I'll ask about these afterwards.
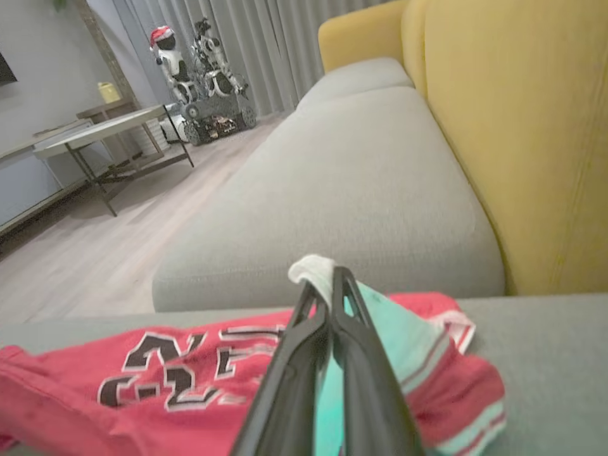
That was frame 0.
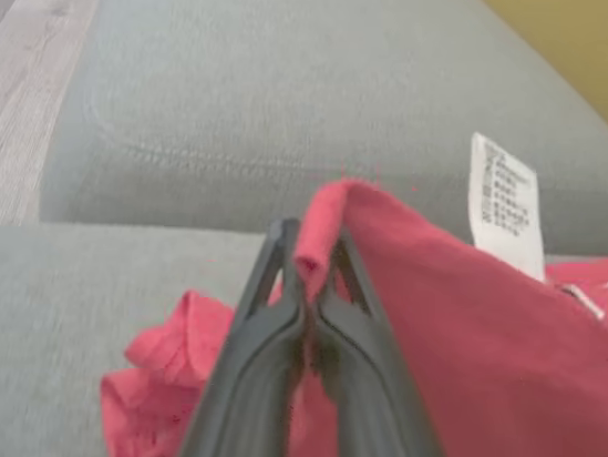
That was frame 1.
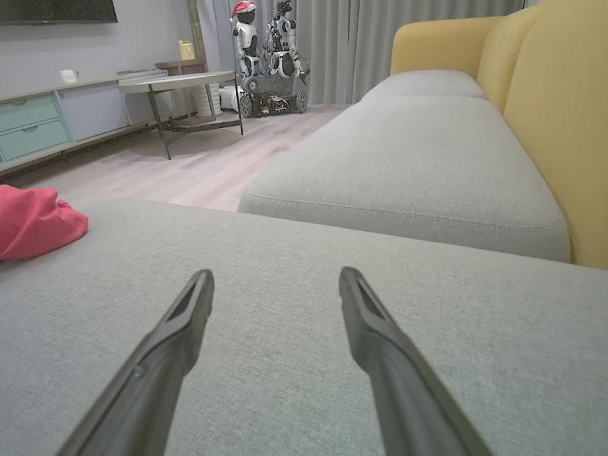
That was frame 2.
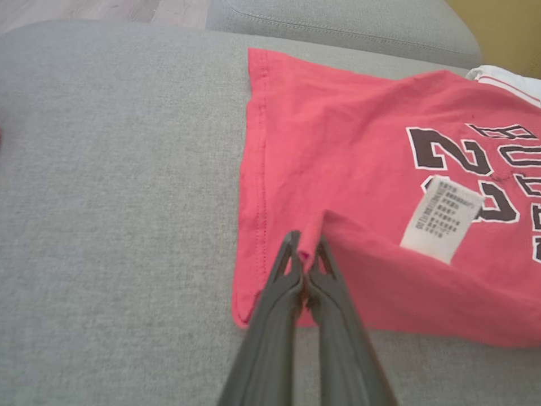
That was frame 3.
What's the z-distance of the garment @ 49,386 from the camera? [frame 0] ~0.6ft.
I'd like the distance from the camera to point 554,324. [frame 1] ~0.4ft.
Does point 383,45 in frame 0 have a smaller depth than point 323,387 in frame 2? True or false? False.
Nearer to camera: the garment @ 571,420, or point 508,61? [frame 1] The garment @ 571,420.
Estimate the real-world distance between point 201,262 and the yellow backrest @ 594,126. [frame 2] ~2.1ft.
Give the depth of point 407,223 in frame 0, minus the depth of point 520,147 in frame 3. 0.6ft.
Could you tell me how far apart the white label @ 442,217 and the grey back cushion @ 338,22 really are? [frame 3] ~1.6ft.
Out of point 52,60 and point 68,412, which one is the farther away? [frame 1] Point 52,60.
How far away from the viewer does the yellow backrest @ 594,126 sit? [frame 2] ~1.7ft.
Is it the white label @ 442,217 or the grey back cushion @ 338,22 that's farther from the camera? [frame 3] The grey back cushion.
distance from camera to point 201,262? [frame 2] ~1.0ft.
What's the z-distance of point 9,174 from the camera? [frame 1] ~2.6ft.
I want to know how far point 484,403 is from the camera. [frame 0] ~0.5ft.
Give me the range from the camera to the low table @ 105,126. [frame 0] ~6.2ft.
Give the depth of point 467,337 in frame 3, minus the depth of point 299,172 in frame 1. -0.9ft.
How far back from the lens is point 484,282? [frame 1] ~0.4ft.
